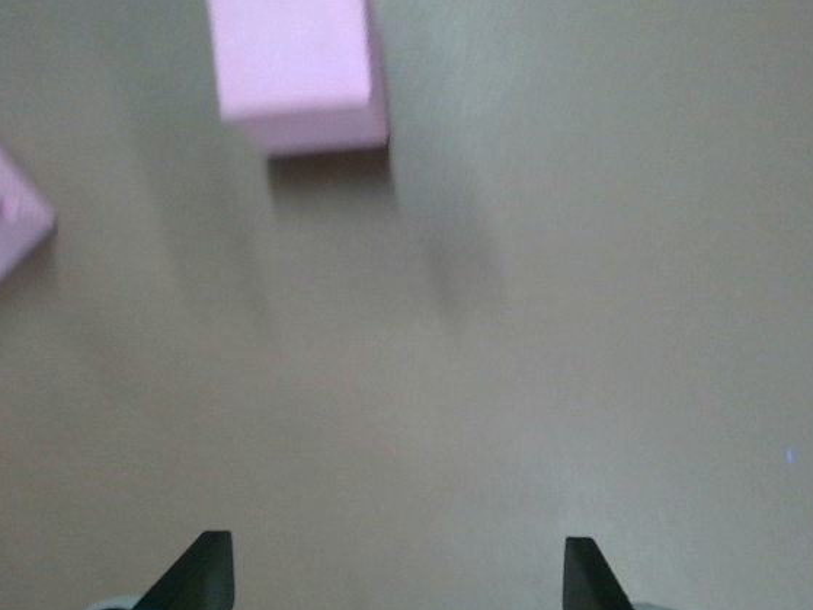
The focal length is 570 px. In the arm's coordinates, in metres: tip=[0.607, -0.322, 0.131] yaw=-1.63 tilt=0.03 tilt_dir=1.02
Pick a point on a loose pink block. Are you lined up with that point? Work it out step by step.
Loose pink block: at (297, 70)
Going straight down, the gripper lands at: (423, 451)
Offset right in the image ≈ -0.044 m
Offset up in the image ≈ 0.173 m
Image right, in the arm's axes = (cos(yaw), sin(yaw)) = (cos(-1.63), sin(-1.63)) = (-0.059, -0.998)
Image up, in the arm's axes = (-sin(yaw), cos(yaw)) = (0.998, -0.059)
Move = offset right * image right + offset up * image up = -0.044 * (-0.059, -0.998) + 0.173 * (0.998, -0.059) = (0.175, 0.034) m
Target = tip + move = (0.607, -0.322) + (0.175, 0.034) = (0.782, -0.288) m
Distance to move = sqrt(0.175^2 + 0.034^2) = 0.178 m
Lined up (within 0.02 m)? 0.178 >= 0.02, so no
